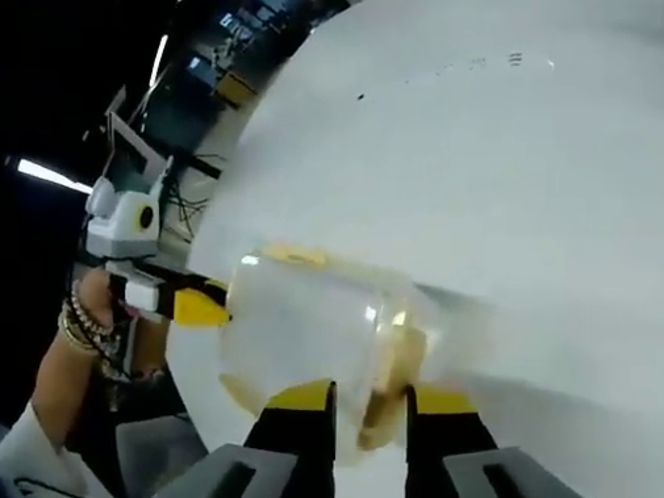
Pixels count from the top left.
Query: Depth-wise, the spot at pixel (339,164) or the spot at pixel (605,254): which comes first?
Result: The spot at pixel (605,254)
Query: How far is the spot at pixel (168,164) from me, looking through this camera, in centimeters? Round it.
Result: Approx. 61 centimeters
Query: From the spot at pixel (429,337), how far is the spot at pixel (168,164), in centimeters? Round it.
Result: Approx. 71 centimeters
